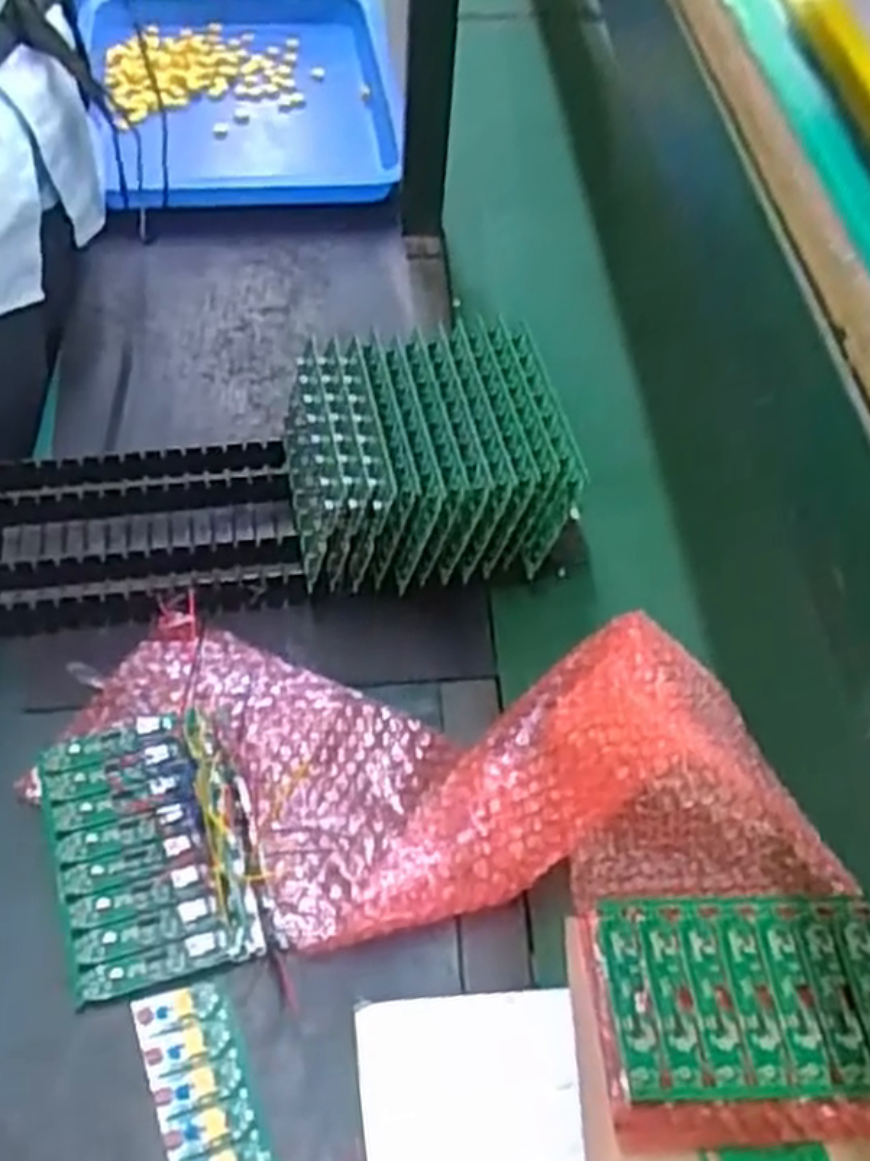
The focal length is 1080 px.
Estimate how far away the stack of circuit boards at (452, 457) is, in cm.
75.4
